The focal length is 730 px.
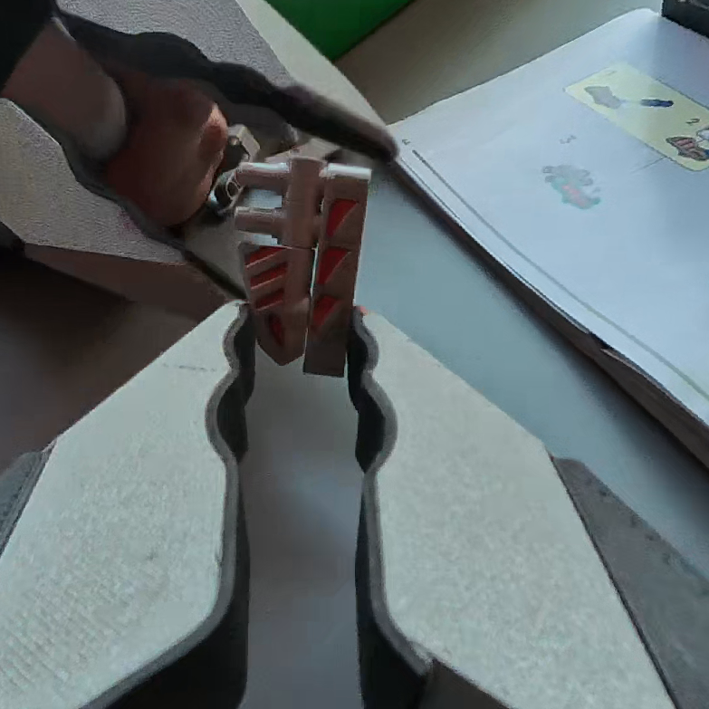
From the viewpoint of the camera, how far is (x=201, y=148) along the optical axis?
0.248 meters

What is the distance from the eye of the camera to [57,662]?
0.066m

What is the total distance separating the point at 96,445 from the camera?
0.307 feet

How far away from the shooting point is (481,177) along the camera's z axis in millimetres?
264

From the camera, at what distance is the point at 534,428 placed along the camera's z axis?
0.203 meters

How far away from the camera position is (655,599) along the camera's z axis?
0.077 meters
